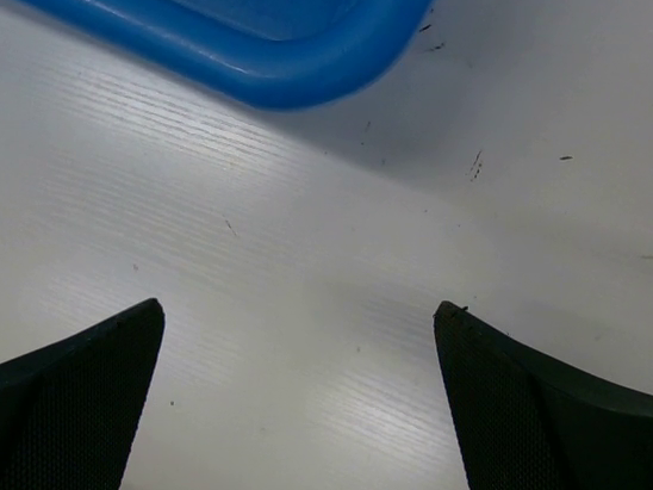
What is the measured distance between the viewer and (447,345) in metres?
0.14

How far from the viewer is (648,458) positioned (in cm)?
5.4

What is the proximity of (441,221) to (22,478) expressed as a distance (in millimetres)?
257

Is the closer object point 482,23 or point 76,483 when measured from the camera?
point 76,483

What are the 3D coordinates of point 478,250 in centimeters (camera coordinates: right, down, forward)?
(9.5, 0.4, 29.5)

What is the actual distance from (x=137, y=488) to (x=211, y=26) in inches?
12.68

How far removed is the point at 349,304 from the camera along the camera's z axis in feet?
1.00

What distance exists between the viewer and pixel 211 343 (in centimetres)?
31.4

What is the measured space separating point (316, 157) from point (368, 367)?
0.14 metres

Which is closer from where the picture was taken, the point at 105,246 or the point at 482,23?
the point at 482,23

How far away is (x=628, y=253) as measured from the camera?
0.947ft

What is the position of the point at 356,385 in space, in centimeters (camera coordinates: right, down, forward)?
(2.0, 9.4, 31.1)

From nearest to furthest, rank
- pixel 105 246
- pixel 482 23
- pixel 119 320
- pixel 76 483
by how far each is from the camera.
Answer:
pixel 76 483
pixel 119 320
pixel 482 23
pixel 105 246

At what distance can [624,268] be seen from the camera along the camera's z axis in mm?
290

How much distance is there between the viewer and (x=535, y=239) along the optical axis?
0.958 ft

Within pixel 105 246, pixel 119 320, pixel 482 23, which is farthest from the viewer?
pixel 105 246

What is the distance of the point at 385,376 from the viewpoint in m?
0.31

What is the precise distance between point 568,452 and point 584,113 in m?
0.27

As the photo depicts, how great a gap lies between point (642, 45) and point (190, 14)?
0.863ft

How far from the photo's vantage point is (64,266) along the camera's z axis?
12.42 inches

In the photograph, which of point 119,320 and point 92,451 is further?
point 119,320

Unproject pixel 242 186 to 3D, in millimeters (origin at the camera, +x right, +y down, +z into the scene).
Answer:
(-54, -38, 301)

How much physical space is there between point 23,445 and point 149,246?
0.24 meters
